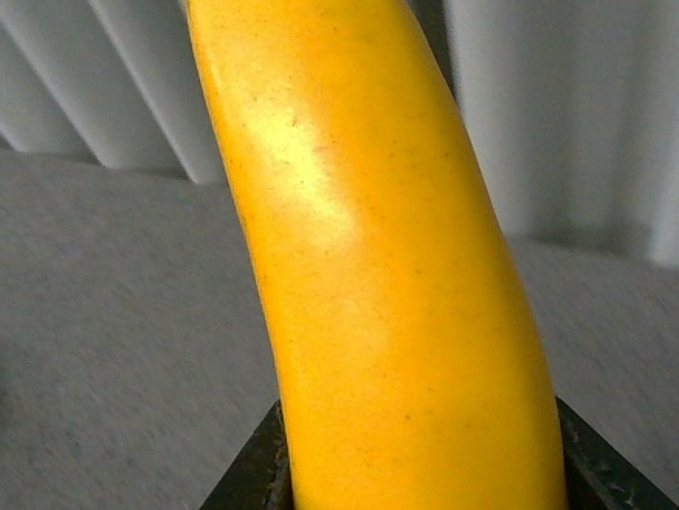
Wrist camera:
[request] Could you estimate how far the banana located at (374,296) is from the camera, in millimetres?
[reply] 71
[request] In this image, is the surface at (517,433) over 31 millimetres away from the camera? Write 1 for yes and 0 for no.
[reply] 1
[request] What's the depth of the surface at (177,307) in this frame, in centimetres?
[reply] 44.3
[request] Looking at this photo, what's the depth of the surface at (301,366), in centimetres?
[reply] 7.5
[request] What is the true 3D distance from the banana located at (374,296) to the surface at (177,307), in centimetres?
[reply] 39.2
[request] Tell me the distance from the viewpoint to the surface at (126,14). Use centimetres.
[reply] 41.1
